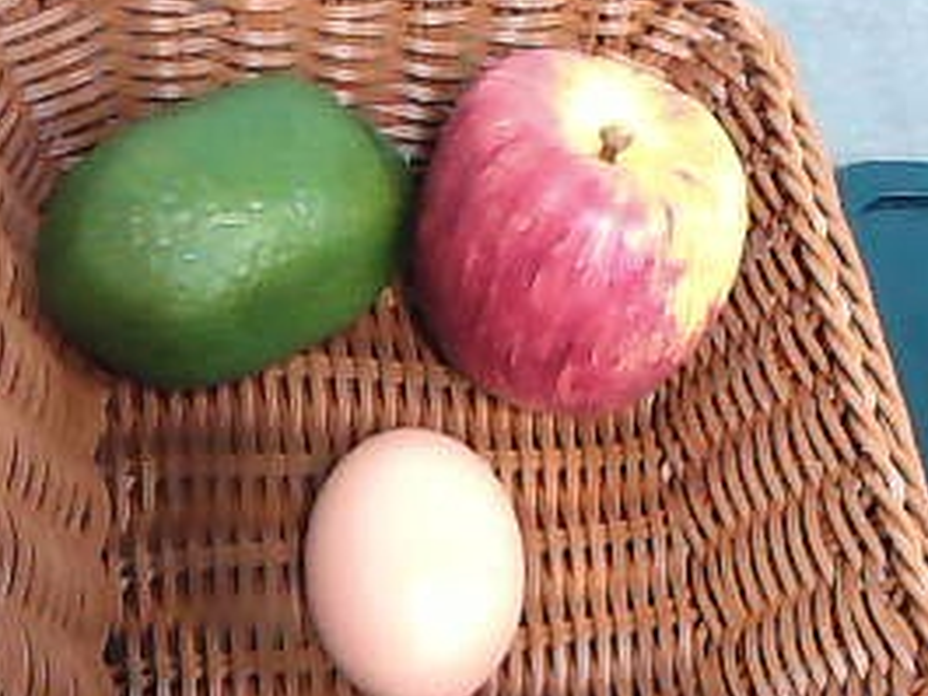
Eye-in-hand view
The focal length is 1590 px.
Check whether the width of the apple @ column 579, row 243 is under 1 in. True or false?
false
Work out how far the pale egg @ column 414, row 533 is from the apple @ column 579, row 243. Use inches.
2.7 in
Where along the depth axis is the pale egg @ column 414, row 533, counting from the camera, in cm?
31.2 cm
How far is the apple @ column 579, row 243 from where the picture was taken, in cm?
32.0 cm
